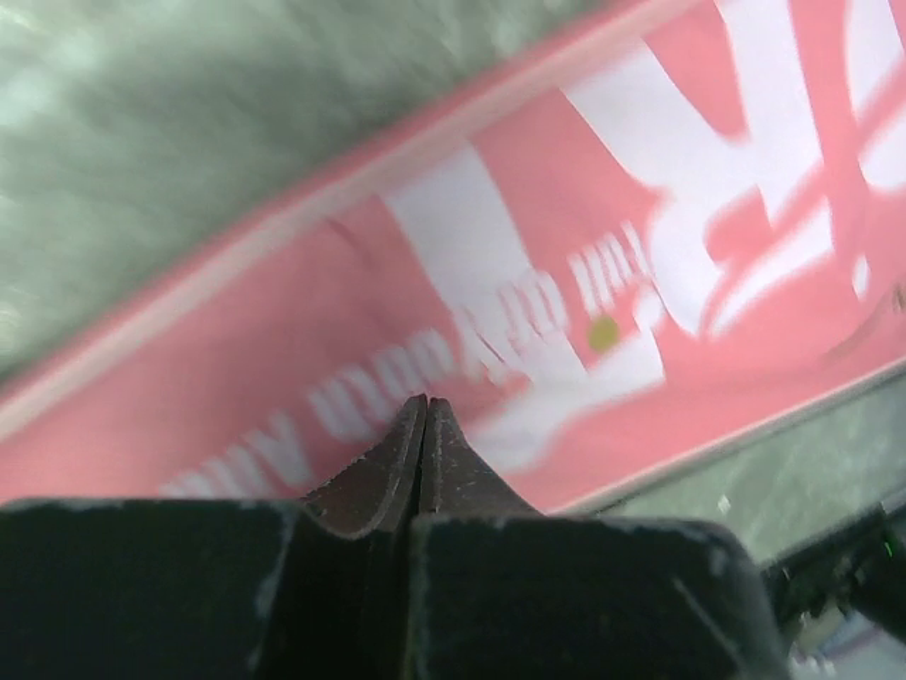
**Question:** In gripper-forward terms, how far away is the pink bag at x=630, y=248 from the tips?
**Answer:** 2.3 inches

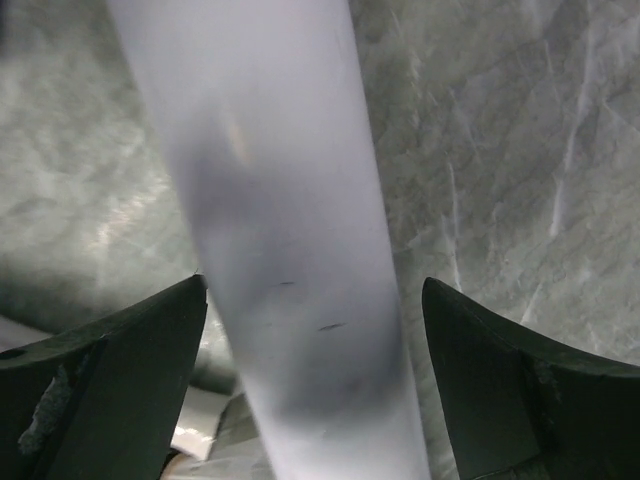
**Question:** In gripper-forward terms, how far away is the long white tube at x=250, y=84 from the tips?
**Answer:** 0.4 inches

